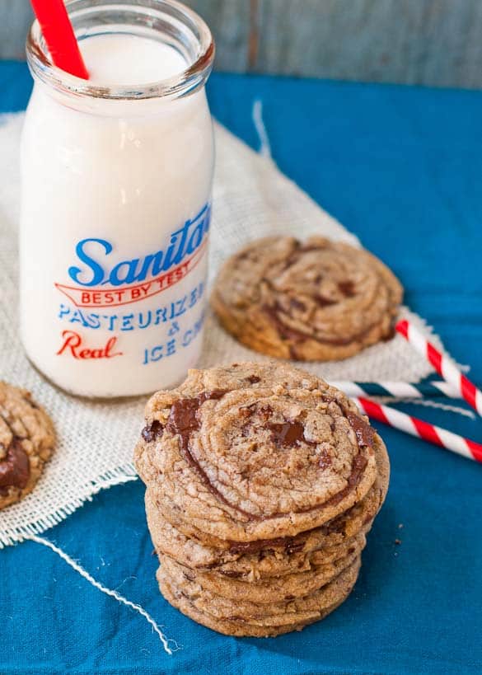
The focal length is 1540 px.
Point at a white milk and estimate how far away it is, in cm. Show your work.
Pixel: (116, 227)
Edges: (109, 395), (124, 36)
Apparent span = sqrt((124 - 109)^2 + (395 - 36)^2) = 359 px
Real span ≈ 12.0 cm
Depth = focal length * real span / apparent span = 1540 * 12.0 / 359 = 51.5 cm
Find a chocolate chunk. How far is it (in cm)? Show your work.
Pixel: (287, 433)
Edges: (271, 432), (315, 443)
Apparent span = sqrt((315 - 271)^2 + (443 - 432)^2) = 45 px
Real span ≈ 1.4 cm
Depth = focal length * real span / apparent span = 1540 * 1.4 / 45 = 47.9 cm
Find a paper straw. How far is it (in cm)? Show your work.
Pixel: (397, 388)
Edges: (329, 383), (460, 395)
Apparent span = sqrt((460 - 329)^2 + (395 - 383)^2) = 132 px
Real span ≈ 4.8 cm
Depth = focal length * real span / apparent span = 1540 * 4.8 / 132 = 56.0 cm
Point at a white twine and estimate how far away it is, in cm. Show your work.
Pixel: (108, 591)
Edges: (32, 535), (179, 647)
Apparent span = sqrt((179 - 32)^2 + (647 - 535)^2) = 185 px
Real span ≈ 6.1 cm
Depth = focal length * real span / apparent span = 1540 * 6.1 / 185 = 50.8 cm
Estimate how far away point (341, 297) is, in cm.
59.3
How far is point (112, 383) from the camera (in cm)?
55.6
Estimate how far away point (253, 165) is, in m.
0.66
